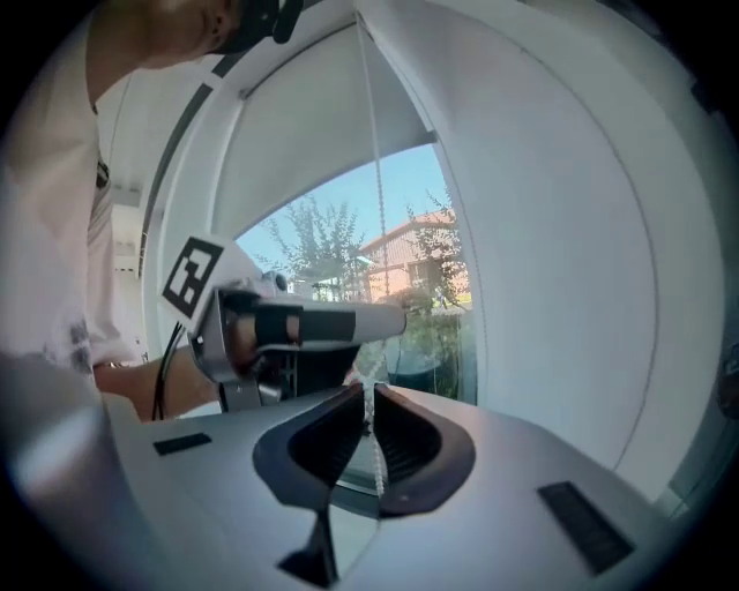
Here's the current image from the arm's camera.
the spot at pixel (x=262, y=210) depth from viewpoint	14.3 inches
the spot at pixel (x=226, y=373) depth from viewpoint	3.5 inches
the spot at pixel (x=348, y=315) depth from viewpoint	4.3 inches
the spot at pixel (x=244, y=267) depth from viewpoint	4.2 inches
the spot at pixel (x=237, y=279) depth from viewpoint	3.9 inches
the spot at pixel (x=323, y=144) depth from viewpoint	11.8 inches
